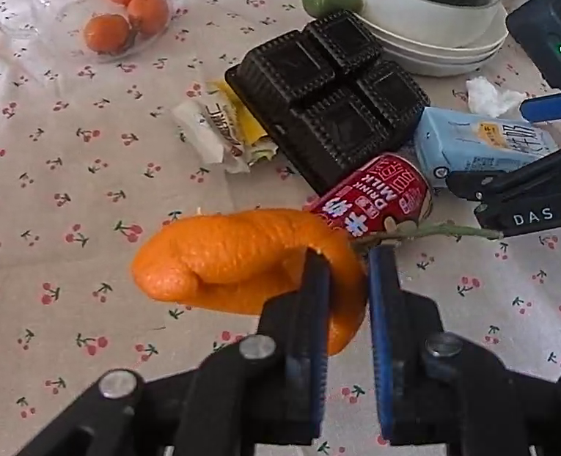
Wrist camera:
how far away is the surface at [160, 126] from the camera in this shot 31.2 centimetres.
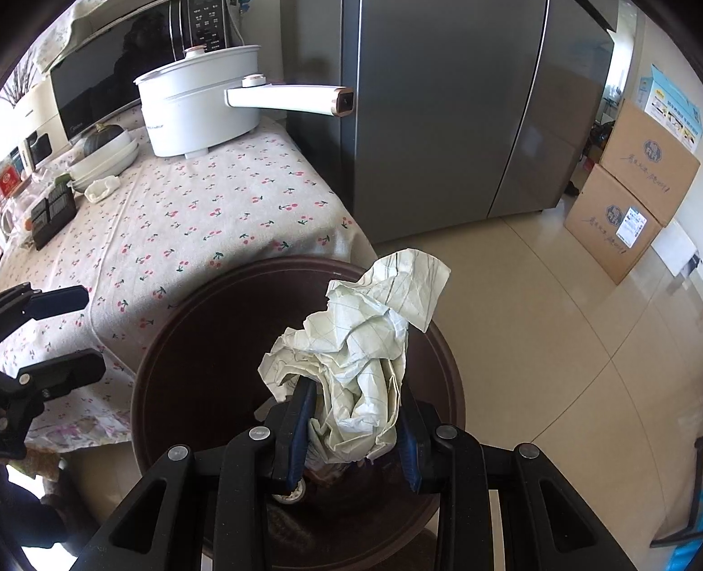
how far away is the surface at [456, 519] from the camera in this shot 4.0 centimetres.
